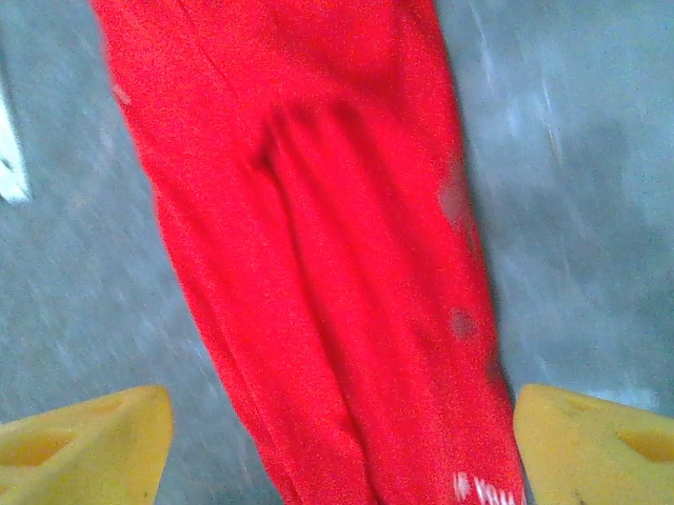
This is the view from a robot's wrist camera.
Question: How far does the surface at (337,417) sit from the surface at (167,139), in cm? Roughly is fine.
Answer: About 21 centimetres apart.

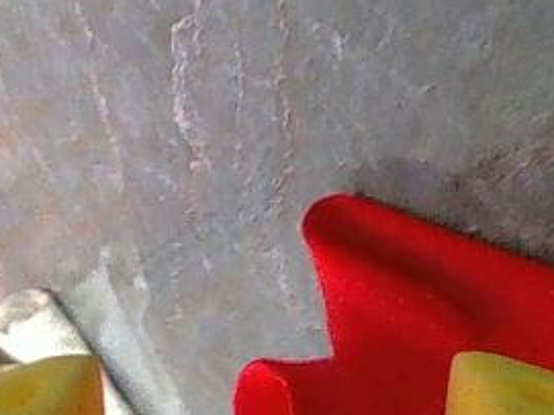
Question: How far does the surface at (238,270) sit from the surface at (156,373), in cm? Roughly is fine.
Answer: About 16 centimetres apart.

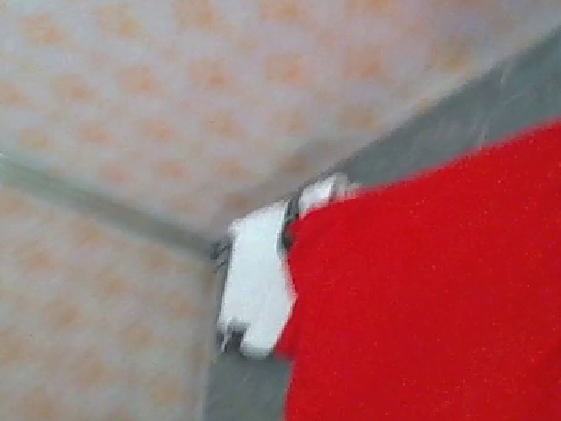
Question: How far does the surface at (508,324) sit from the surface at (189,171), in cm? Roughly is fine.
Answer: About 55 centimetres apart.

